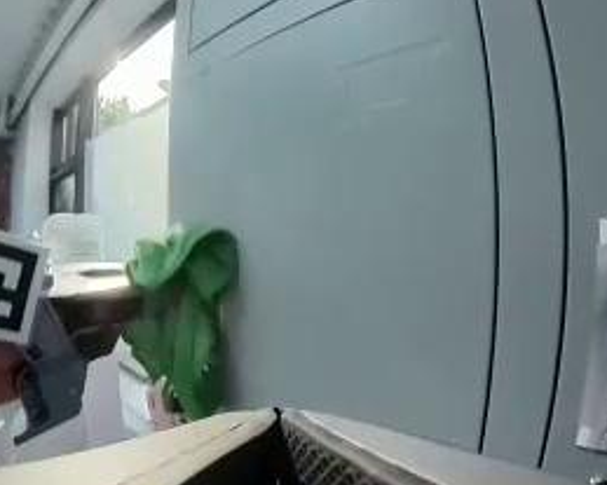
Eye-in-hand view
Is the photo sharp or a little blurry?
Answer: The photo is a little blurry, with soft detail throughout.
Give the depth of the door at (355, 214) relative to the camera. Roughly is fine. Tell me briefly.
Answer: The depth is 8 inches.
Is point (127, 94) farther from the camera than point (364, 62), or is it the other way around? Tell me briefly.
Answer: Point (127, 94) lies farther out.
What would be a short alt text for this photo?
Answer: Green cloth hanging beside a grey panel near a window
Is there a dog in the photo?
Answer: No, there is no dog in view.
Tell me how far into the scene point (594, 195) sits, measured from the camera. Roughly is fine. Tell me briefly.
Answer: The depth is 5 inches.
